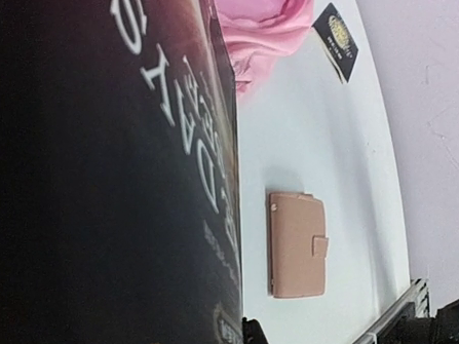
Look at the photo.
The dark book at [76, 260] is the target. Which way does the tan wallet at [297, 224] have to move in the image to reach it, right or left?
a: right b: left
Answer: b: left
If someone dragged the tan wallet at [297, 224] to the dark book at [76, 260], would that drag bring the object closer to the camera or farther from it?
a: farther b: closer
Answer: b: closer
